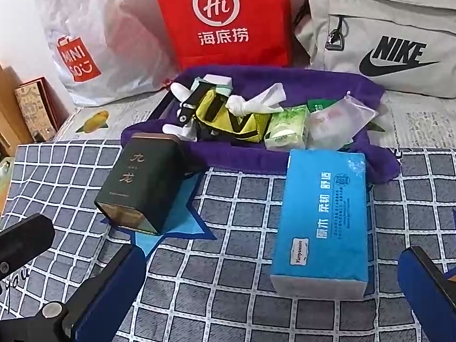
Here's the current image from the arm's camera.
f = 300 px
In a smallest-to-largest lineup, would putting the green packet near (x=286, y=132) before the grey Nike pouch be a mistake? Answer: no
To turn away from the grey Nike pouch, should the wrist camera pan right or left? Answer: left
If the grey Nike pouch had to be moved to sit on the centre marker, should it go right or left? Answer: left
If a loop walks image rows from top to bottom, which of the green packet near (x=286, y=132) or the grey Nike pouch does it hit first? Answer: the grey Nike pouch
